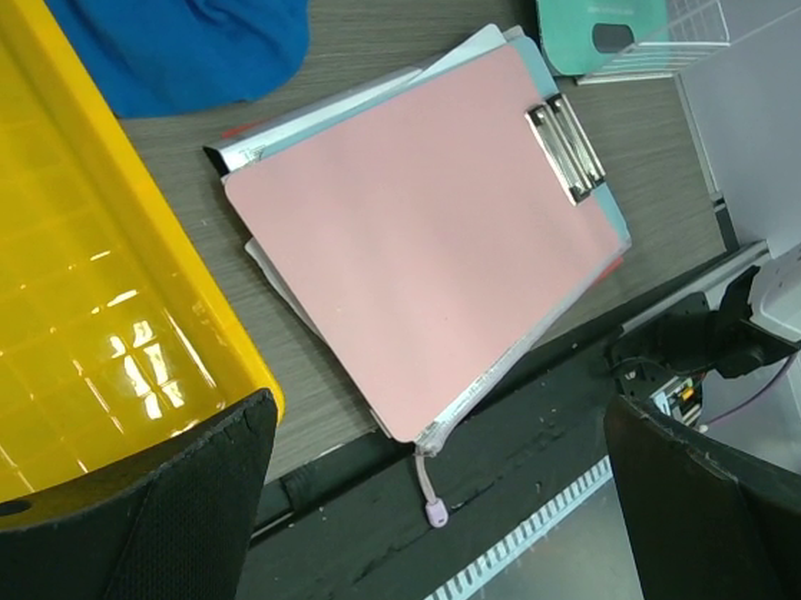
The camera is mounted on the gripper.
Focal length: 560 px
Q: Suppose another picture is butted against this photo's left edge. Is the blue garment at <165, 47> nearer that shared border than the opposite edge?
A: yes
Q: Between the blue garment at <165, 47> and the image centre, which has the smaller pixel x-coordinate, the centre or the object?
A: the object
